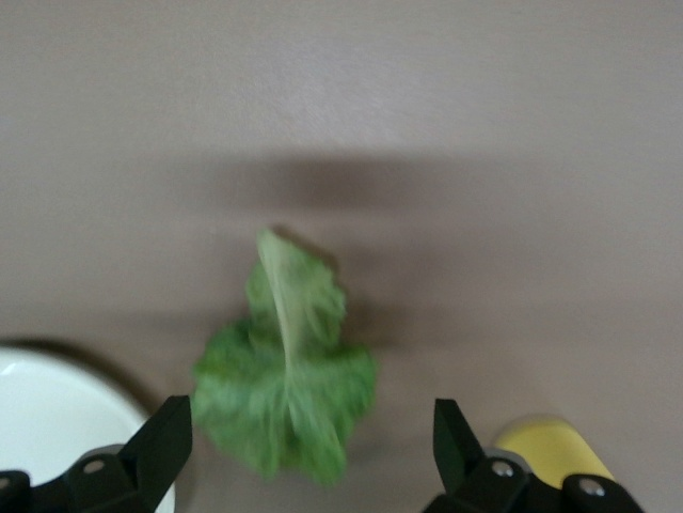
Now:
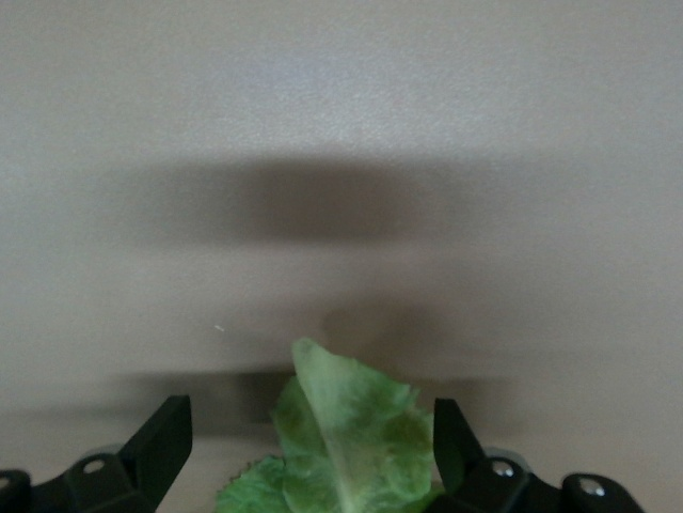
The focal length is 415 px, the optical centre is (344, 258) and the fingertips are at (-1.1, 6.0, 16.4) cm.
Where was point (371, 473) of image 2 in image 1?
[302, 320]
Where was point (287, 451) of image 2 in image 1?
[253, 310]
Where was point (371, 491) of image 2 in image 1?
[301, 331]
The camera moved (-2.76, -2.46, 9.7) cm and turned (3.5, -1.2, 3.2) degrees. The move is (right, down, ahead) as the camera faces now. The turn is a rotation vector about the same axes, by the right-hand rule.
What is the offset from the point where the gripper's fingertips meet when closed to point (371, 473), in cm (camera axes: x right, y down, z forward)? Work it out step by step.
Same point in image 1: (302, 320)
Lens distortion: small
Corrected for the turn = (302, 320) rotated by (-3.5, 1.2, -3.2) degrees = (315, 348)
Parallax in y = 348 - 473 = -125 px
Pixels from centre = 348 - 258 = 90 px
Depth = (focal length * move down - pixels from centre * move ahead) / parallax = (415 * (-2.46) - 90 * 9.7) / (-125) = (-1020.9 - 873) / (-125) = -1893.9 / (-125) = 15.2 cm
Right of the camera = (x - centre x) * depth / focal length = (371 - 344) * 15.2 / 415 = 1.0 cm
Down from the camera = (y - centre y) * depth / focal length = (473 - 258) * 15.2 / 415 = 7.9 cm
From the fingertips = (right, down, depth) - fingertips = (1.0, 7.9, 15.2) - (-1.1, 6.0, 16.4) = (2.1, 1.9, -1.2) cm
Is that point where the fingertips would close? no
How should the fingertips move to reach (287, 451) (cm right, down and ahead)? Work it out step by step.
Same point in image 1: (253, 310)
Lens distortion: small
Corrected for the turn = (253, 310) rotated by (-3.5, 1.2, -3.2) degrees = (265, 340)
Parallax in y = 340 - 451 = -111 px
Pixels from centre = 340 - 258 = 82 px
Depth = (focal length * move down - pixels from centre * move ahead) / parallax = (415 * (-2.46) - 82 * 9.7) / (-111) = (-1020.9 - 795.4) / (-111) = -1816.3 / (-111) = 16.4 cm
Right of the camera = (x - centre x) * depth / focal length = (287 - 344) * 16.4 / 415 = -2.3 cm
Down from the camera = (y - centre y) * depth / focal length = (451 - 258) * 16.4 / 415 = 7.6 cm
From the fingertips = (right, down, depth) - fingertips = (-2.3, 7.6, 16.4) - (-1.1, 6.0, 16.4) = (-1.2, 1.6, 0.0) cm
Is that point where the fingertips would close? maybe
